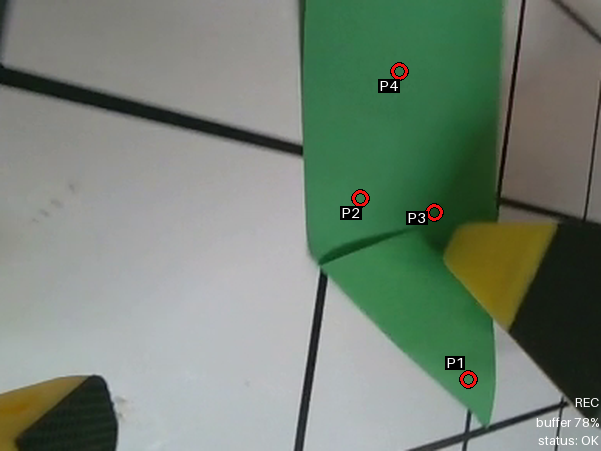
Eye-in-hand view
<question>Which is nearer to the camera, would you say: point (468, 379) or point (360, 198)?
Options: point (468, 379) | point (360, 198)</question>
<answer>point (360, 198)</answer>
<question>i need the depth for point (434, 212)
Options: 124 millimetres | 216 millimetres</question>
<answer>216 millimetres</answer>
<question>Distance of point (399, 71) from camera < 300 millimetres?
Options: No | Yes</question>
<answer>Yes</answer>
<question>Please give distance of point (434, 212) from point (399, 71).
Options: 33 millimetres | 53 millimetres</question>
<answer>53 millimetres</answer>
